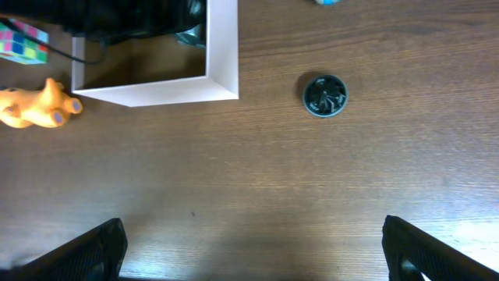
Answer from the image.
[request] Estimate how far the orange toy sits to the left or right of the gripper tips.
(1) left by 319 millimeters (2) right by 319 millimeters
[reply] (1)
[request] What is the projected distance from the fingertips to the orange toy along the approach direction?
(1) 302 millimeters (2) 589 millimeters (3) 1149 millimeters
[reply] (1)
